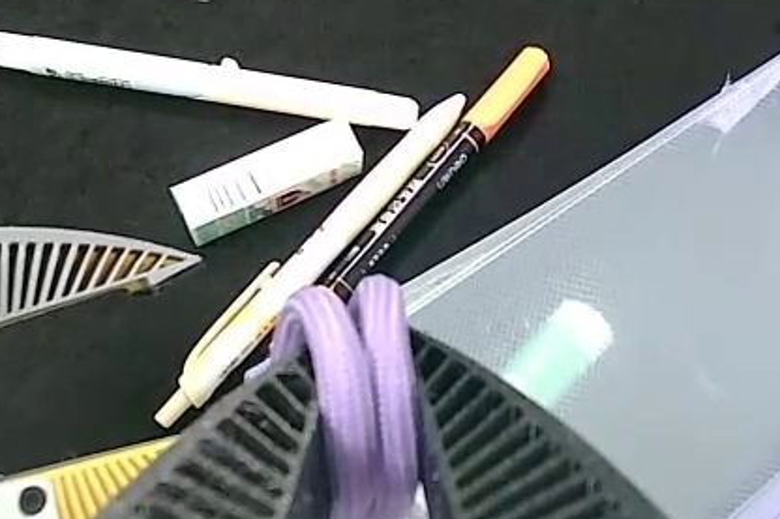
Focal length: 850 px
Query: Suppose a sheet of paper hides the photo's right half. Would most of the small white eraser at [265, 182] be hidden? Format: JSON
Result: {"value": "no"}
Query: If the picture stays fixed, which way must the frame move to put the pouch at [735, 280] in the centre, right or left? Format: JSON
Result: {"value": "right"}
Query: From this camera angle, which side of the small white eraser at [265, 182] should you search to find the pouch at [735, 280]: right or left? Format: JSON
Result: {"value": "right"}
